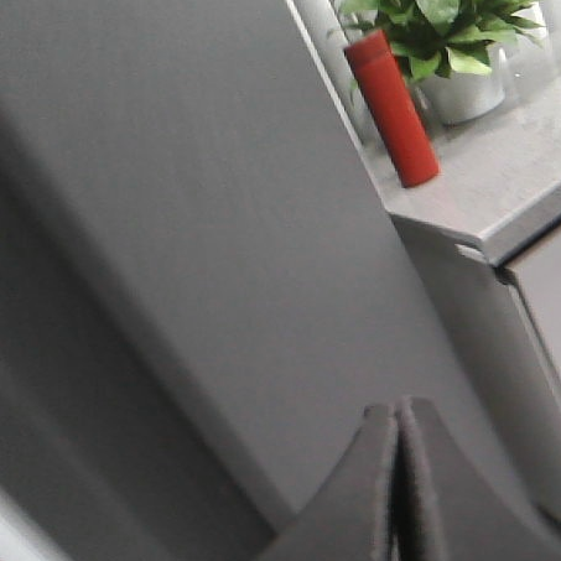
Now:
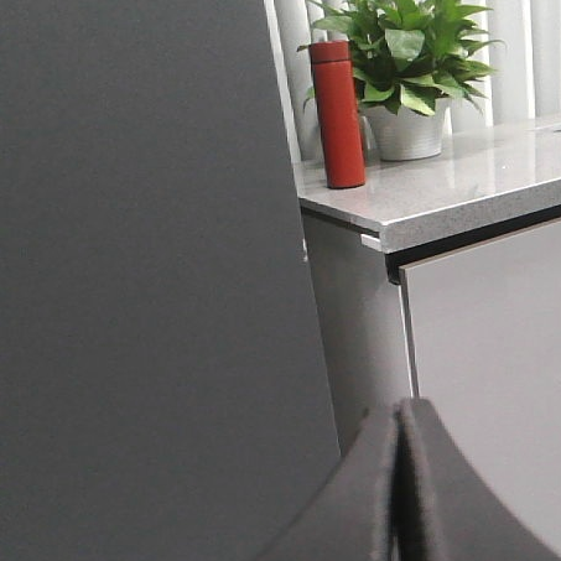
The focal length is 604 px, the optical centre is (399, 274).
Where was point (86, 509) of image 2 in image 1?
out of view
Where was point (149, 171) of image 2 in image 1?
[255, 304]
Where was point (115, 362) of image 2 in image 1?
[281, 477]
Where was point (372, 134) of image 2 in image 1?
[427, 99]
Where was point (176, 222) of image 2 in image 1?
[293, 337]
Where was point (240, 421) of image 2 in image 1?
hidden
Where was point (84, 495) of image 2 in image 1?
out of view
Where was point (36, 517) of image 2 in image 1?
out of view
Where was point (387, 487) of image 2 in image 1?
on the gripper
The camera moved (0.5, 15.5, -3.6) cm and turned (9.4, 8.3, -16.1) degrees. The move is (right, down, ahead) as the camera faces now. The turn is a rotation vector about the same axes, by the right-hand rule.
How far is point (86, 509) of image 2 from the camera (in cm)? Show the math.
Match in image 1: out of view, so can't triangulate
Estimated depth ~ 57.0 cm
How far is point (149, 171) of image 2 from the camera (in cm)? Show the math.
Match in image 1: (255, 304)
Lens distortion: small
Without the rotation = (255, 304) rotated by (-9.4, -8.3, 16.1) degrees = (139, 351)
Shift in y = 351 - 171 = 180 px
Pixels from centre = 351 - 274 = 77 px
Depth = (focal length * move down - pixels from centre * move ahead) / shift = (604 * 15.5 - 77 * (-3.6)) / 180 = (9362 - (-277.2)) / 180 = 9639.2 / 180 = 53.6 cm
